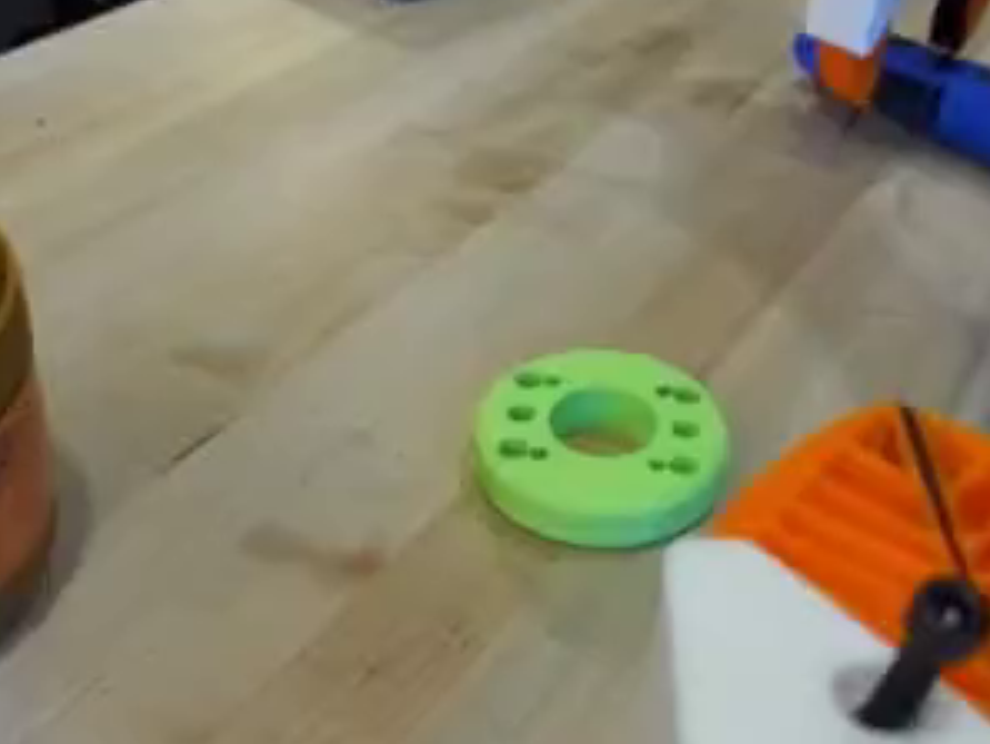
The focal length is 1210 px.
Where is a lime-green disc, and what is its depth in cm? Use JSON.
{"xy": [601, 442], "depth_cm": 43.7}
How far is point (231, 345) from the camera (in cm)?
47.3
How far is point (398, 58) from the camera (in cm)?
69.3
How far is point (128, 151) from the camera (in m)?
0.590
